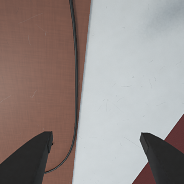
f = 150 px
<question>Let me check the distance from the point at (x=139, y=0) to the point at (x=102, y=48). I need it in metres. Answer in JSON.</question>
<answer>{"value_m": 0.070}</answer>
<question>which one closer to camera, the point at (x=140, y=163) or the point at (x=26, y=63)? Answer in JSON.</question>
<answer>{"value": "point at (x=26, y=63)"}</answer>
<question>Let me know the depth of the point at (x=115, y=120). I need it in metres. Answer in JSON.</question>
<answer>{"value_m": 0.270}</answer>
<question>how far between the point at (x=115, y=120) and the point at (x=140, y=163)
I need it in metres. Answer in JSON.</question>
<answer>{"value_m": 0.134}</answer>
